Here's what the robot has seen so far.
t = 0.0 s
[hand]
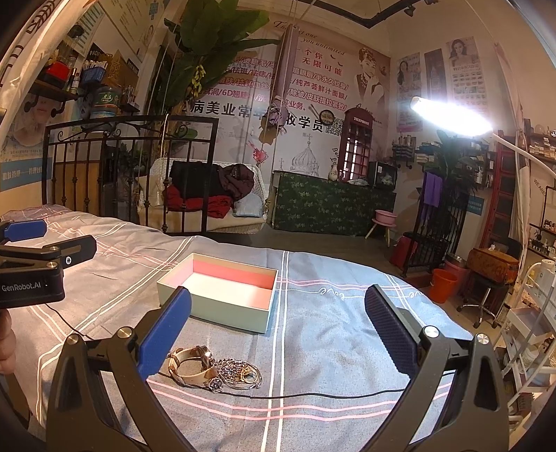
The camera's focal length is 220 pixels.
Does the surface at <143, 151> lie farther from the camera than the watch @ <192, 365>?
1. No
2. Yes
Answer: 2.
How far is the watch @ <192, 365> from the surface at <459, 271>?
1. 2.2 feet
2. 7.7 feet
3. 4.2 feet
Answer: 2.
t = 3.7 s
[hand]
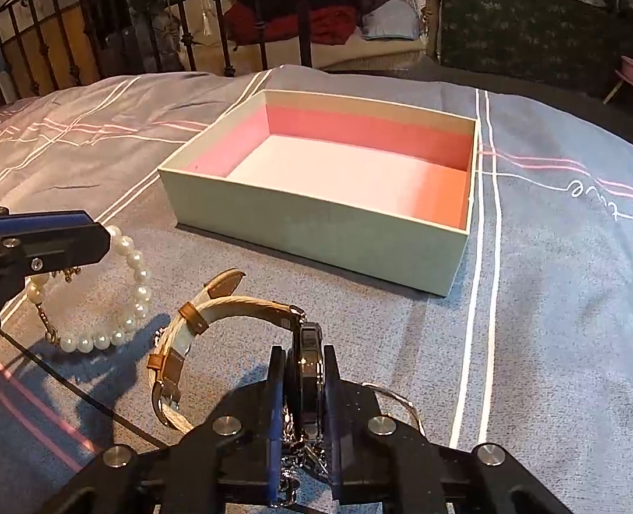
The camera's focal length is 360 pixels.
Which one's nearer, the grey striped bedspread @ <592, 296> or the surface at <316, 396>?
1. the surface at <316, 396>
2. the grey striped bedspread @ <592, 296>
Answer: 1.
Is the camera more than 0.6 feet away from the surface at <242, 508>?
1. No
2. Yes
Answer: 1.
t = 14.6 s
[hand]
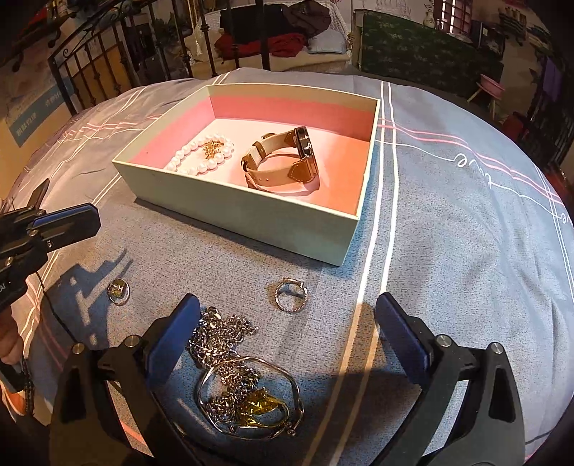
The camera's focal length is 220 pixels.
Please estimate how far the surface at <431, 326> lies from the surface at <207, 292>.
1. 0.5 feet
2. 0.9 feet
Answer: 1.
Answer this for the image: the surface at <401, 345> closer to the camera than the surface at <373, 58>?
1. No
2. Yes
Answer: 2.
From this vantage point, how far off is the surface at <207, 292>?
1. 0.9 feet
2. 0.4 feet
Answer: 2.
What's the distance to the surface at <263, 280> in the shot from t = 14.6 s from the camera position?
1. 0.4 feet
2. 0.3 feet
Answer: 1.
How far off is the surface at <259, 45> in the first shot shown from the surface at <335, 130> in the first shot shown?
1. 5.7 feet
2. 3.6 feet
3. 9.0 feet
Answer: 1.
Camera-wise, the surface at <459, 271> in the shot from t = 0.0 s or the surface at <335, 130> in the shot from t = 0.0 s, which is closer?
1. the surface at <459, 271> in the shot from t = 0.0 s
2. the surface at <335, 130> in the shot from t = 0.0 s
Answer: 1.
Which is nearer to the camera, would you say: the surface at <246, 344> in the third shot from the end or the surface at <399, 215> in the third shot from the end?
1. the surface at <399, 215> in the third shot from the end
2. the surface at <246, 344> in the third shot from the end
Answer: 2.
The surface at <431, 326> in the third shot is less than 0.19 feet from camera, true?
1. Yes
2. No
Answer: 2.
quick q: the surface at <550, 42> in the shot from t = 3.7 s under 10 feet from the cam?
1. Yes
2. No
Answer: 1.
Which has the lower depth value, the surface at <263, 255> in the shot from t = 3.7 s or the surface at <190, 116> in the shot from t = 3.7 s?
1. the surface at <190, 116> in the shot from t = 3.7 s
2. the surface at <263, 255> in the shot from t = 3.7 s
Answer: 2.
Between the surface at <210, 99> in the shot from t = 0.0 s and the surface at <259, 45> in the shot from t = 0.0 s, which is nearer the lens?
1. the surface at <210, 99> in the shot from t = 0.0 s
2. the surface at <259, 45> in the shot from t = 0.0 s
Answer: 2.
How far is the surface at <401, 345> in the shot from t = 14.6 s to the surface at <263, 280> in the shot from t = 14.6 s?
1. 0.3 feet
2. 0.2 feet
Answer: 1.
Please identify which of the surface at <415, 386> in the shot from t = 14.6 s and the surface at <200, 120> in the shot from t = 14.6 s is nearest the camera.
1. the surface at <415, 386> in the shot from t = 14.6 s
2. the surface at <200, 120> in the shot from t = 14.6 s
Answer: 1.
